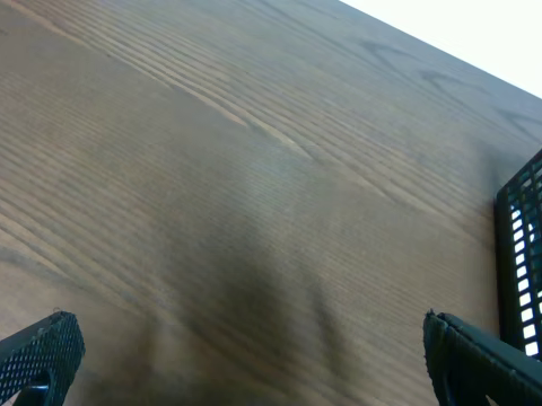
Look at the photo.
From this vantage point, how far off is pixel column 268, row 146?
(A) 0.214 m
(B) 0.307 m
(B)
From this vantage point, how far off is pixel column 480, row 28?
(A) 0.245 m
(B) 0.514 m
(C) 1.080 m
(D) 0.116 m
(B)
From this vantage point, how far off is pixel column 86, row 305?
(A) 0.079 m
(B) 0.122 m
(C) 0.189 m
(C)
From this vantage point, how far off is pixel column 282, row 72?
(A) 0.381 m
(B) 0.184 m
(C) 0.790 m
(A)
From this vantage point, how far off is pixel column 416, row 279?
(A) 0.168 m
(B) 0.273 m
(B)
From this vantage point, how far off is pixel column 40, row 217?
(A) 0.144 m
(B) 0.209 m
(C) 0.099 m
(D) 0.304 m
(B)
